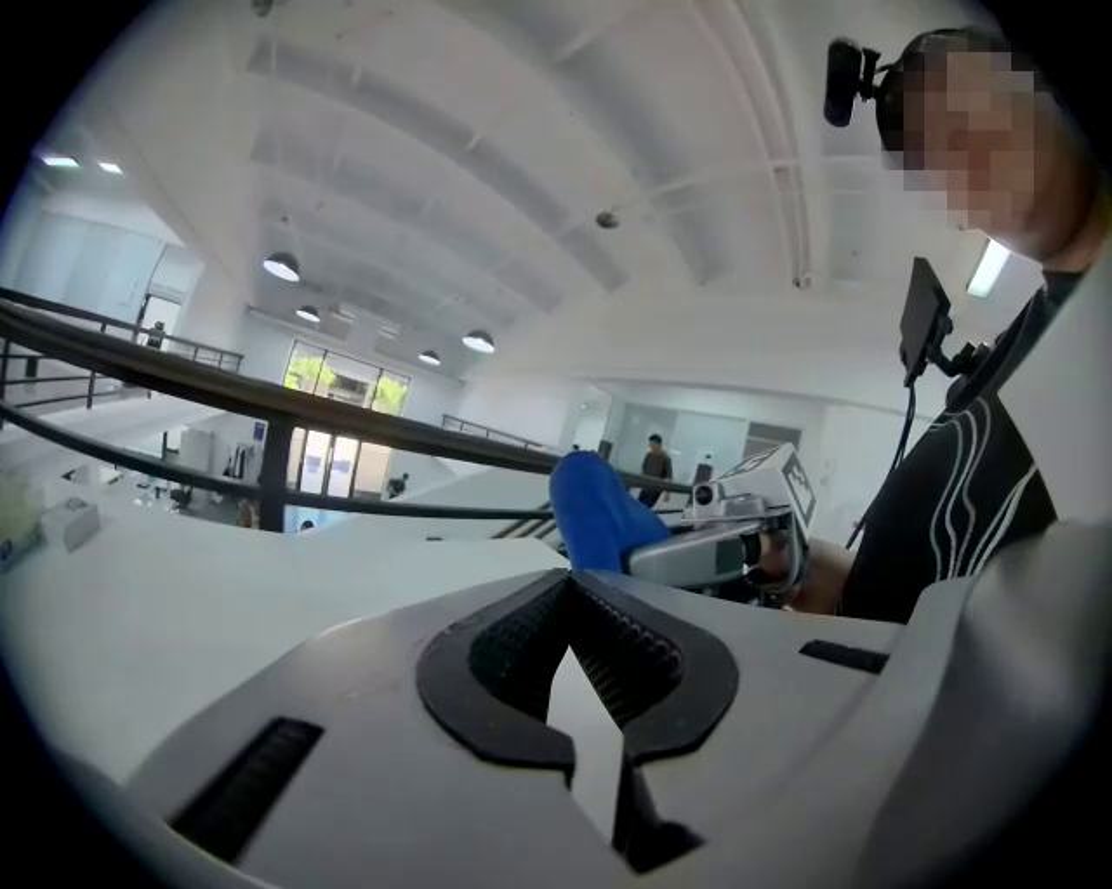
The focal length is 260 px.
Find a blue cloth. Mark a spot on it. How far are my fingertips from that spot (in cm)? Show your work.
Where the fingertips would meet: at (580, 562), depth ≈ 11.0 cm
Blue cloth: at (600, 520), depth ≈ 13.9 cm
Ahead = object depth − fingertip depth = 13.9 − 11.0 = 2.9 cm
Right of the fingertips ≈ 1.2 cm
Down from the fingertips ≈ -1.1 cm
Distance = √(ahead² + right² + down²) = √(2.9² + 1.2² + (-1.1)²) = 3.3 cm
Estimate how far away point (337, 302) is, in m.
4.595
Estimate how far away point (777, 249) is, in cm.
197.4
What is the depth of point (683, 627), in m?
0.061
